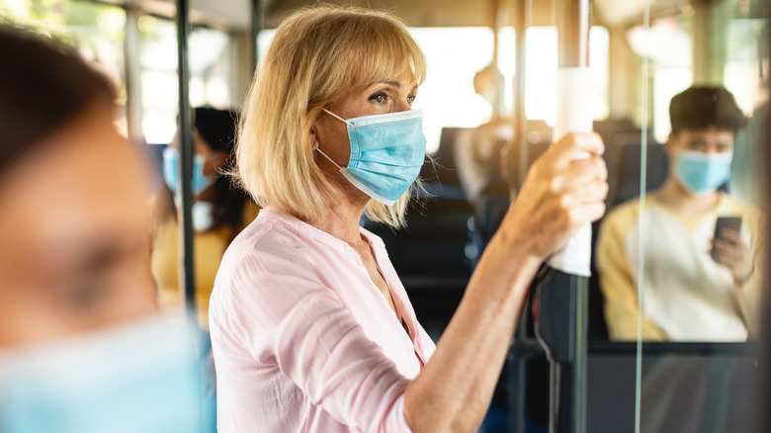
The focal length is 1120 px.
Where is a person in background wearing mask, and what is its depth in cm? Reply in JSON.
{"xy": [686, 237], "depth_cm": 261.0}
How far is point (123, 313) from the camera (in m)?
1.021
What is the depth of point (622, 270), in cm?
283.9
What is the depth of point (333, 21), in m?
1.522
